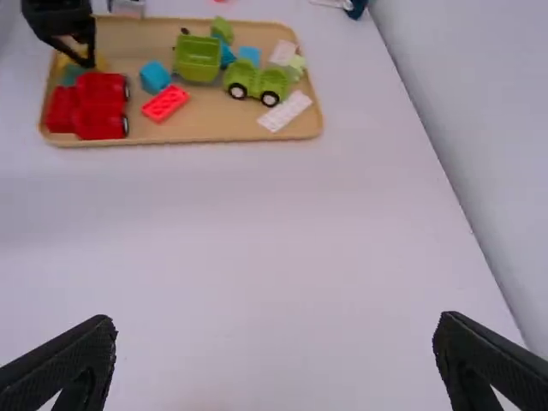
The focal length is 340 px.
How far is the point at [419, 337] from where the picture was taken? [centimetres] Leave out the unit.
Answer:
36.9
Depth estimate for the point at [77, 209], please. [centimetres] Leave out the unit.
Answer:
38.0
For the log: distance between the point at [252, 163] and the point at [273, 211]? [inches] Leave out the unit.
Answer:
3.0
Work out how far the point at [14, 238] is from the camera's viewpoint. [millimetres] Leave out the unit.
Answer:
352
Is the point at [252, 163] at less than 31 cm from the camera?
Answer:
No.
